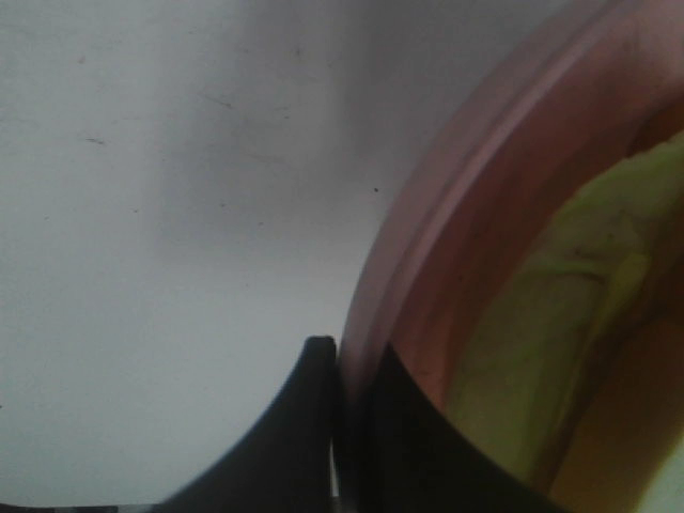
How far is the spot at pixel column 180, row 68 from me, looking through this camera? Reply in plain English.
The depth is 6.9 inches.
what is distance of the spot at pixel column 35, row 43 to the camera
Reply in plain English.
It's about 6.5 inches away.
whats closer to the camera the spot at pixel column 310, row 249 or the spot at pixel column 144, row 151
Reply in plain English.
Pretty sure it's the spot at pixel column 144, row 151.
